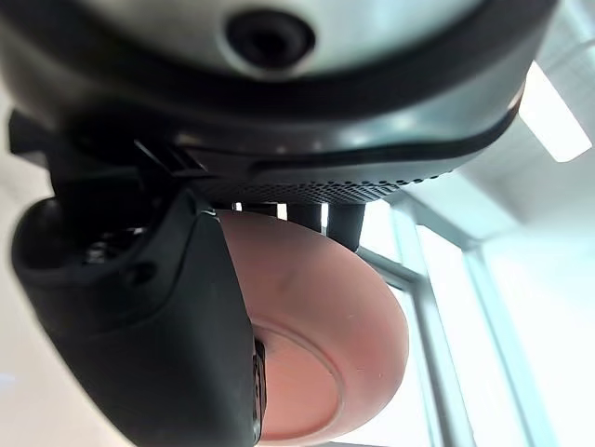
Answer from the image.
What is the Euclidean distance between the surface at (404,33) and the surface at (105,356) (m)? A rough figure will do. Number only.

0.07

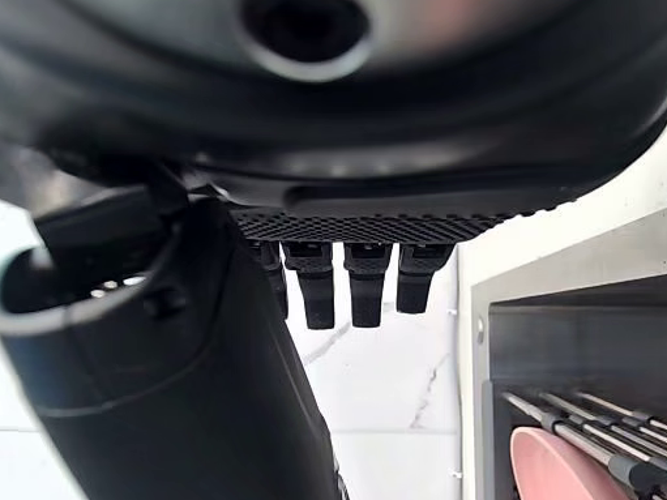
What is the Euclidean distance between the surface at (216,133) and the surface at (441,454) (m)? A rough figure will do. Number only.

0.58

